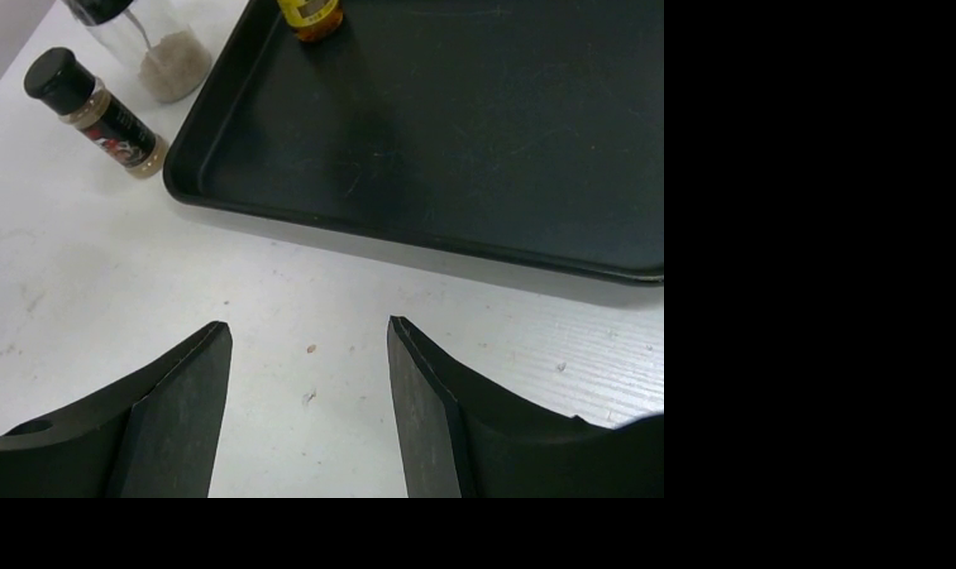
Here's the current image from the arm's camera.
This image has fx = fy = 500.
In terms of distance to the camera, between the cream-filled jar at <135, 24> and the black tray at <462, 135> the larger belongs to the cream-filled jar.
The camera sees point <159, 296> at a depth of 0.34 metres.
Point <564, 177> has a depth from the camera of 0.27 metres.
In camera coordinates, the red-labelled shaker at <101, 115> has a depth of 0.35 metres.
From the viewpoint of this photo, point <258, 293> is 0.31 metres away.
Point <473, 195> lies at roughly 0.29 metres from the camera.
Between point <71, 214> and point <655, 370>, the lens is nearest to point <655, 370>.
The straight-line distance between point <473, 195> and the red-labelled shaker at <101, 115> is 0.26 metres.
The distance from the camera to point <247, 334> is 0.30 metres.
